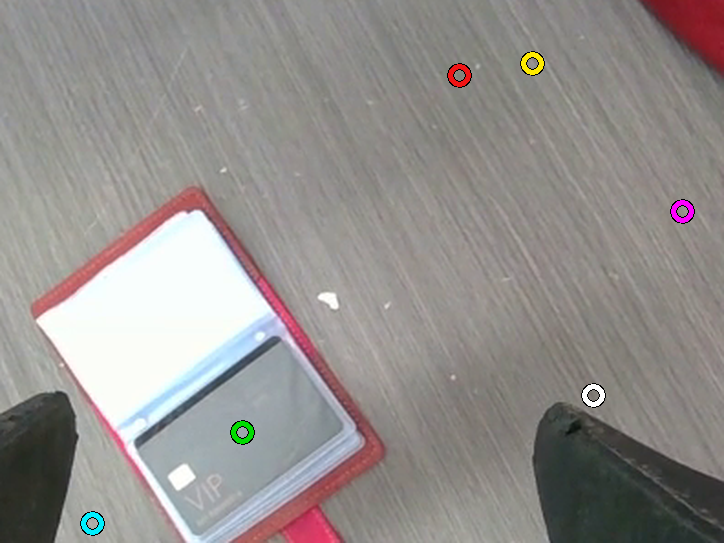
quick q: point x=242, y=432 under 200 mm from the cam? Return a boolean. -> False
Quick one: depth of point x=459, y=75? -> Close to 387 mm.
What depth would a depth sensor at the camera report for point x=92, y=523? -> About 367 mm from the camera.
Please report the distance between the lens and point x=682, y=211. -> 369 mm.
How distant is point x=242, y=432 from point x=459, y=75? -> 197 mm
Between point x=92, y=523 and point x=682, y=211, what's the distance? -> Looks like 313 mm.
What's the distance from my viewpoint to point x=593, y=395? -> I'd estimate 359 mm.
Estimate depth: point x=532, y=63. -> I'd say 385 mm.
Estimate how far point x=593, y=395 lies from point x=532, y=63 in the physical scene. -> Best guess: 158 mm.
